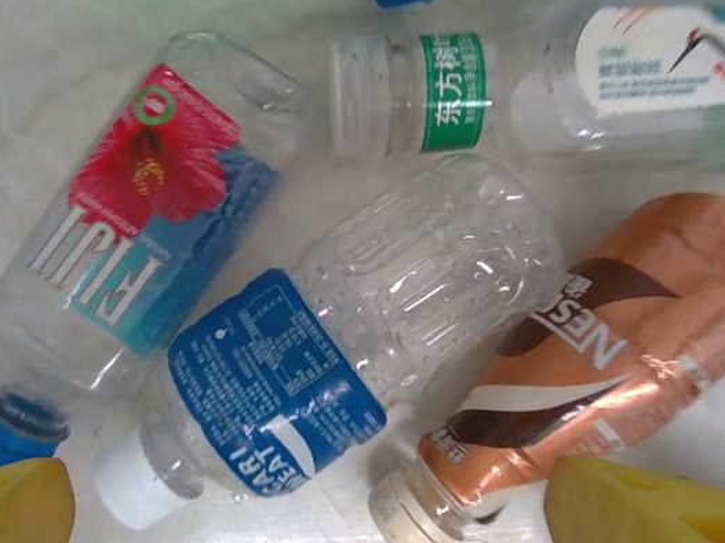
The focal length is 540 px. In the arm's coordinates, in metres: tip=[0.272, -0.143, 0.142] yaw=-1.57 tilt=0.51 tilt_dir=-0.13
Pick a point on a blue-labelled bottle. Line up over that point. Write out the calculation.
Blue-labelled bottle: at (284, 378)
Going straight down, the gripper lands at: (292, 419)
Gap right in the image: about -0.002 m
Gap up in the image: about 0.011 m
Image right, in the arm's axes = (cos(yaw), sin(yaw)) = (cos(-1.57), sin(-1.57)) = (0.001, -1.000)
Image up, in the arm's axes = (-sin(yaw), cos(yaw)) = (1.000, 0.001)
Move = gap right * image right + gap up * image up = -0.002 * (0.001, -1.000) + 0.011 * (1.000, 0.001) = (0.011, 0.002) m
New position = tip + move = (0.272, -0.143) + (0.011, 0.002) = (0.283, -0.141) m
Length of the move = sqrt(0.011^2 + 0.002^2) = 0.011 m
Lined up before moving (within 0.02 m)? 0.011 < 0.02, so yes
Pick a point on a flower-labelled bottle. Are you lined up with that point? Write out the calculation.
Flower-labelled bottle: at (139, 225)
Going straight down, the gripper lands at: (292, 419)
Gap right in the image: about -0.044 m
Gap up in the image: about 0.056 m
Image right, in the arm's axes = (cos(yaw), sin(yaw)) = (cos(-1.57), sin(-1.57)) = (0.001, -1.000)
Image up, in the arm's axes = (-sin(yaw), cos(yaw)) = (1.000, 0.001)
Move = gap right * image right + gap up * image up = -0.044 * (0.001, -1.000) + 0.056 * (1.000, 0.001) = (0.056, 0.044) m
New position = tip + move = (0.272, -0.143) + (0.056, 0.044) = (0.328, -0.099) m
Length of the move = sqrt(0.056^2 + 0.044^2) = 0.071 m
Lined up (within 0.02 m)? 0.071 >= 0.02, so no
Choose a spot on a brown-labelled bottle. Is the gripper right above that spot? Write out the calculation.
Brown-labelled bottle: at (574, 364)
Going straight down, the gripper lands at: (292, 419)
Gap right in the image: about 0.088 m
Gap up in the image: about 0.013 m
Image right, in the arm's axes = (cos(yaw), sin(yaw)) = (cos(-1.57), sin(-1.57)) = (0.001, -1.000)
Image up, in the arm's axes = (-sin(yaw), cos(yaw)) = (1.000, 0.001)
Move = gap right * image right + gap up * image up = 0.088 * (0.001, -1.000) + 0.013 * (1.000, 0.001) = (0.013, -0.088) m
New position = tip + move = (0.272, -0.143) + (0.013, -0.088) = (0.285, -0.231) m
Length of the move = sqrt(0.013^2 + (-0.088)^2) = 0.089 m
Lined up (within 0.02 m)? 0.089 >= 0.02, so no
